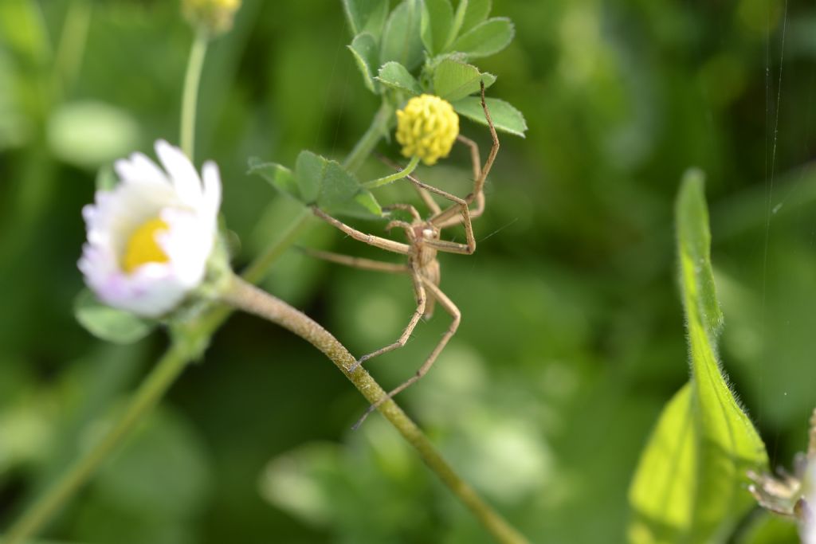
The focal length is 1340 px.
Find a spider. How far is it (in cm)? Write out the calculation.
Pixel: (422, 252)
Edge pixels: (354, 426), (484, 91)
Apparent span = sqrt((484 - 354)**2 + (426 - 91)**2) = 359 px
Physical span ~ 3.7 cm
Depth = focal length * physical span / apparent span = 1340 * 3.7 / 359 = 13.8 cm
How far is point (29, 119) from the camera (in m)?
0.23
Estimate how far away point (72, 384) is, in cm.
22.2
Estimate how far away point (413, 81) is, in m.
0.13
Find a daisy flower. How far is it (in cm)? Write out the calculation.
Pixel: (151, 232)
Edge pixels: (117, 307), (184, 156)
Apparent span = sqrt((184 - 117)**2 + (307 - 156)**2) = 165 px
Physical span ~ 1.8 cm
Depth = focal length * physical span / apparent span = 1340 * 1.8 / 165 = 14.6 cm
